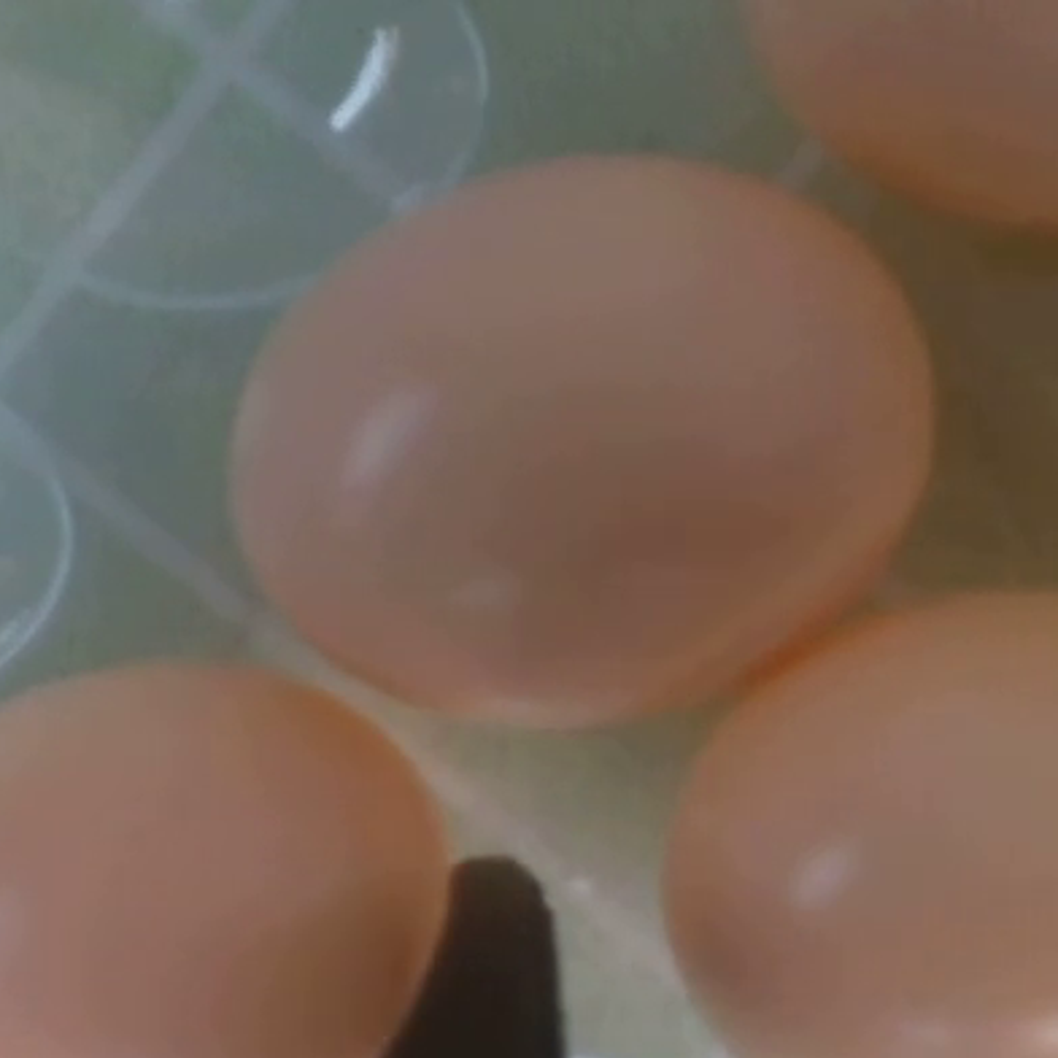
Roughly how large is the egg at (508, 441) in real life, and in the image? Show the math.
Physical size ≈ 5.2 cm
Edge pixels: (236, 441), (929, 441)
Apparent size = 929 − 236 = 693 px
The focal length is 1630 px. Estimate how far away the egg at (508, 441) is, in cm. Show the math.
Distance = focal length × physical size / apparent size = 1630 × 5.2 / 693 = 12.2 cm
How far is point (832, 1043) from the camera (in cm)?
11.8
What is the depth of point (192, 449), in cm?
15.5
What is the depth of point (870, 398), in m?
0.12
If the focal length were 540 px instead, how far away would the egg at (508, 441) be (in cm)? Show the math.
Distance = focal length × physical size / apparent size = 540 × 5.2 / 693 = 4.1 cm
